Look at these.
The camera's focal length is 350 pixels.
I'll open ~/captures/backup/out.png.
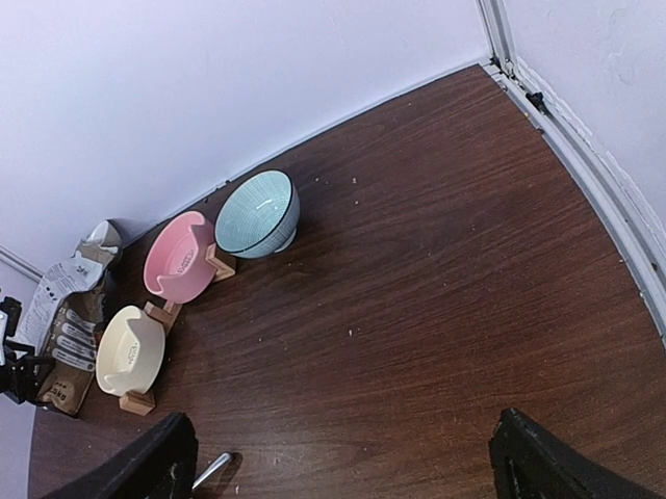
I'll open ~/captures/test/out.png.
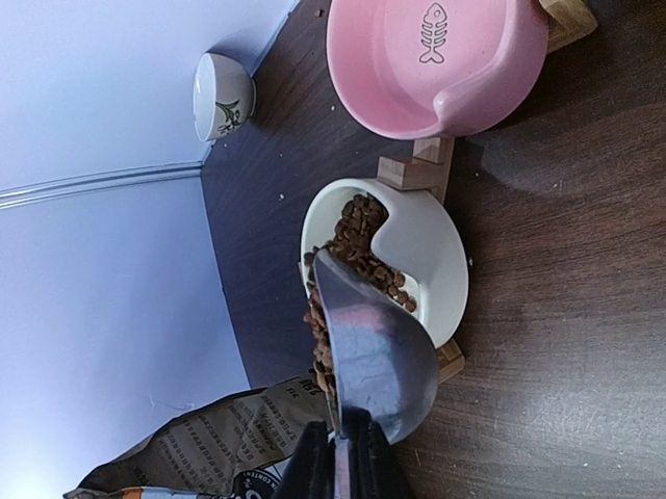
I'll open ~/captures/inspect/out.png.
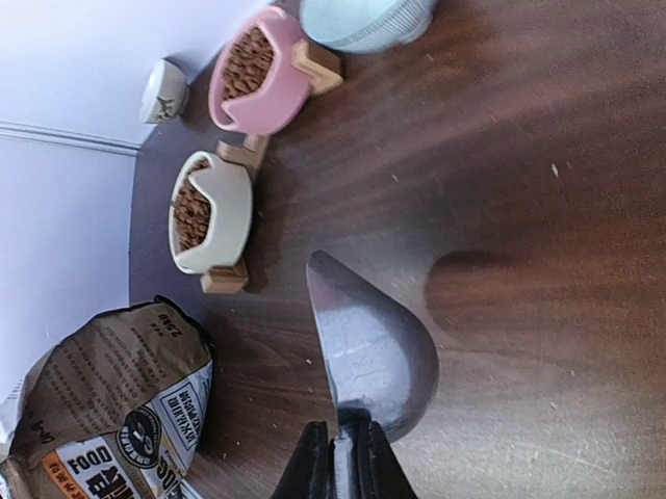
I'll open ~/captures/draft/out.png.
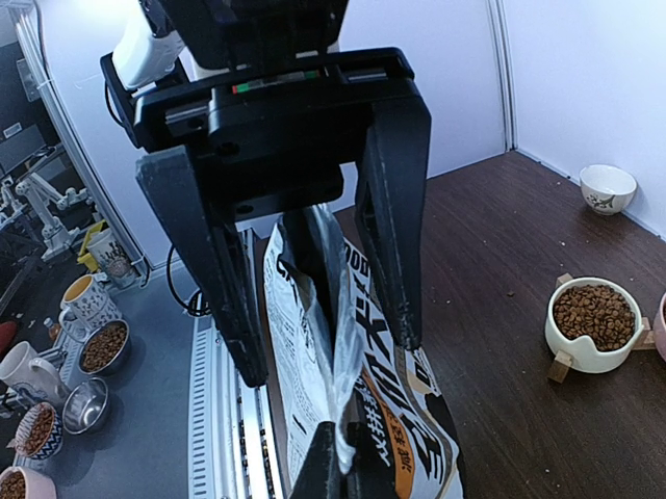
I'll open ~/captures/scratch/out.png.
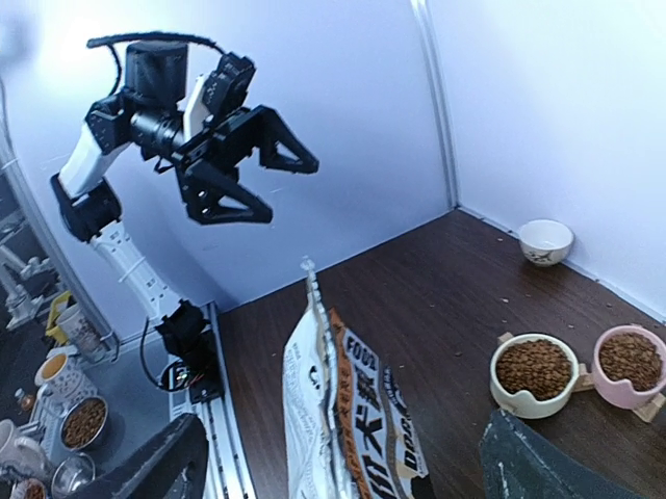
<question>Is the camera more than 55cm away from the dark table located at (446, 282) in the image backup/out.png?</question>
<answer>no</answer>
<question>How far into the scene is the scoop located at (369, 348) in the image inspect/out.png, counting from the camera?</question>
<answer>10cm</answer>
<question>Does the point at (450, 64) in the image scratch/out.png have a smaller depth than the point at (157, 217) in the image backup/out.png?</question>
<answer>no</answer>
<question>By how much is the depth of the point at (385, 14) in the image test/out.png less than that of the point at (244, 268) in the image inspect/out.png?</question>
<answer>16cm</answer>
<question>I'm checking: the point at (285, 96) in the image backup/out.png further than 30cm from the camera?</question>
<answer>yes</answer>
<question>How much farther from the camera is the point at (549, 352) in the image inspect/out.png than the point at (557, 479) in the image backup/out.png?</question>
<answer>10cm</answer>
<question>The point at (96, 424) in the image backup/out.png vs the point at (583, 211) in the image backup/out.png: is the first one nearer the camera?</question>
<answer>no</answer>
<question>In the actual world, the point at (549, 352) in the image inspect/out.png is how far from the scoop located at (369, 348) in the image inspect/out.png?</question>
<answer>12cm</answer>
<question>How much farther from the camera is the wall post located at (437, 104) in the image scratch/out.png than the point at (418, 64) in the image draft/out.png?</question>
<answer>15cm</answer>
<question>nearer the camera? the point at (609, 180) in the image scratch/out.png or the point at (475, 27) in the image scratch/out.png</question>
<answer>the point at (609, 180) in the image scratch/out.png</answer>
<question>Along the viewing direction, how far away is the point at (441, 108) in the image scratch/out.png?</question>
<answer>86cm</answer>
